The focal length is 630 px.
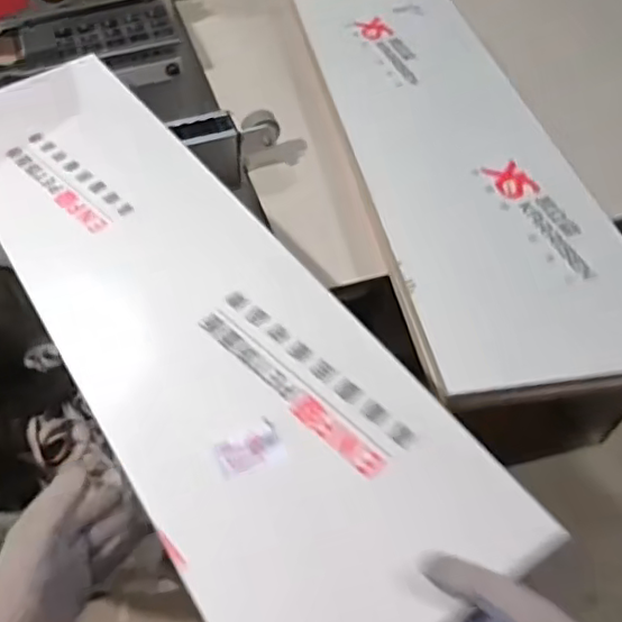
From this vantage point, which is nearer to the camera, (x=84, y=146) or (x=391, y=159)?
(x=84, y=146)

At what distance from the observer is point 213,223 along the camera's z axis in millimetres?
663

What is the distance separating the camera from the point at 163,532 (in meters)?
0.47

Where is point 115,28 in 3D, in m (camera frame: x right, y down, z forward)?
(-0.314, -0.455, 0.951)

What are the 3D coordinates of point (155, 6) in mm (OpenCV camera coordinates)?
(-260, -512, 1001)

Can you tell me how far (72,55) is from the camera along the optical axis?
89.8 cm

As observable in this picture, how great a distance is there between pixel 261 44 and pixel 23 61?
1.308 ft

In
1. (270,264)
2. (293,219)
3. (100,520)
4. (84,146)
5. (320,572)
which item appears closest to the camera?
(320,572)

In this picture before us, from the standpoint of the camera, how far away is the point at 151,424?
0.53 meters

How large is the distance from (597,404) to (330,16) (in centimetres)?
102.4

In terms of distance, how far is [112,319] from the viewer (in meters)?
0.59

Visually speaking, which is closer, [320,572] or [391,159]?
[320,572]

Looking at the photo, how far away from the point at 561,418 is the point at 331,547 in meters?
1.19

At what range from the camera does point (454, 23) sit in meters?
1.01

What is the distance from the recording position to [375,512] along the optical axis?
498 millimetres

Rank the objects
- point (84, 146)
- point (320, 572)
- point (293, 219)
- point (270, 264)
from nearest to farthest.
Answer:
point (320, 572)
point (270, 264)
point (84, 146)
point (293, 219)

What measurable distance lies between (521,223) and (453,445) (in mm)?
337

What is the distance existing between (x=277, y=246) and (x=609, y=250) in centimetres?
35.6

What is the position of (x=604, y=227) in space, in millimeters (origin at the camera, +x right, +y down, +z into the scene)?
(315, -96, 760)

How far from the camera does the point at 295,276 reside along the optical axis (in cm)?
62.2

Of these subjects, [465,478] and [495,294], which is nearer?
[465,478]

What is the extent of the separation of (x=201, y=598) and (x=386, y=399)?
21.5 centimetres

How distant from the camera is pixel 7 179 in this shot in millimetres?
699
